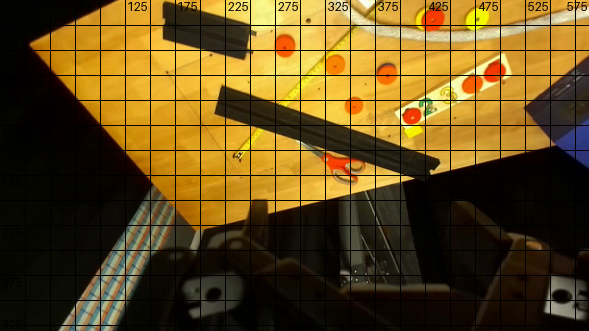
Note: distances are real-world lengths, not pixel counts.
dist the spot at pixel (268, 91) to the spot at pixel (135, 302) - 64 cm
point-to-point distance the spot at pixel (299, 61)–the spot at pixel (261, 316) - 61 cm
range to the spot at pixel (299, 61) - 65 cm
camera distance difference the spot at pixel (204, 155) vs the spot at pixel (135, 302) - 73 cm
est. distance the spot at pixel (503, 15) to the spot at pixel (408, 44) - 16 cm
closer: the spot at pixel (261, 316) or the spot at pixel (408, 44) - the spot at pixel (261, 316)
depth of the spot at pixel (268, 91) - 70 cm
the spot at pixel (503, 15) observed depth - 58 cm
